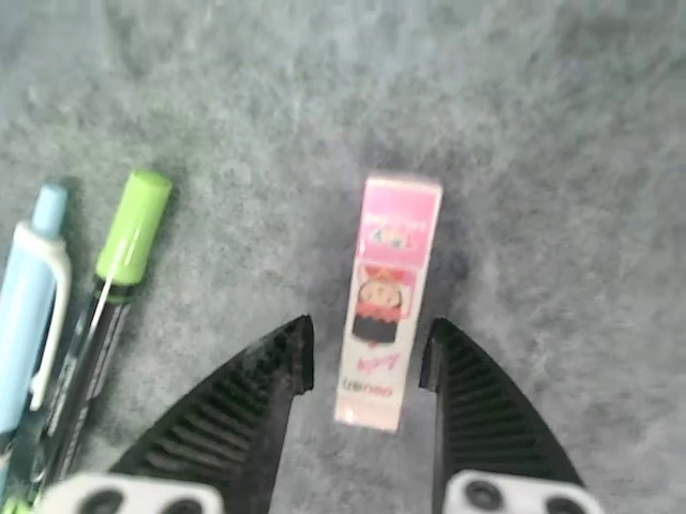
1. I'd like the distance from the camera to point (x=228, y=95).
0.107 m.
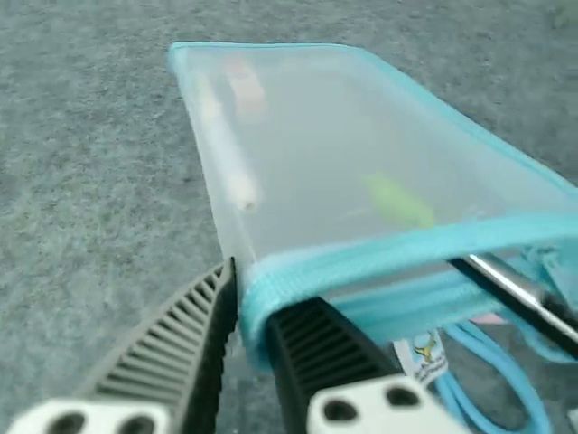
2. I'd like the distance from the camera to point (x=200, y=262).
0.192 m.
